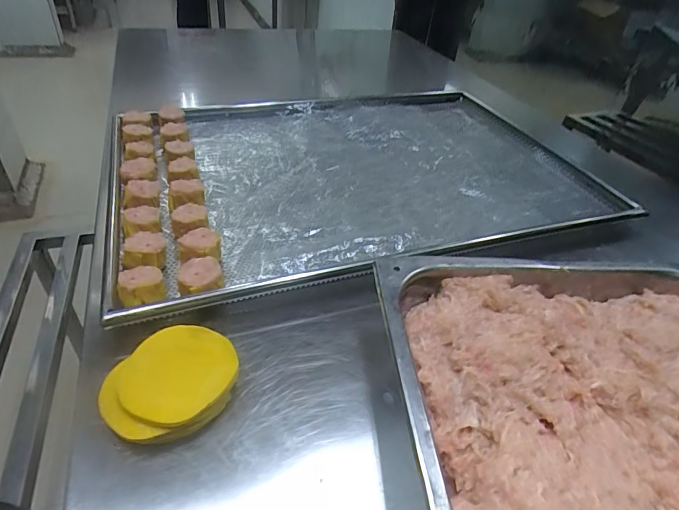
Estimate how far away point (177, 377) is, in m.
0.293
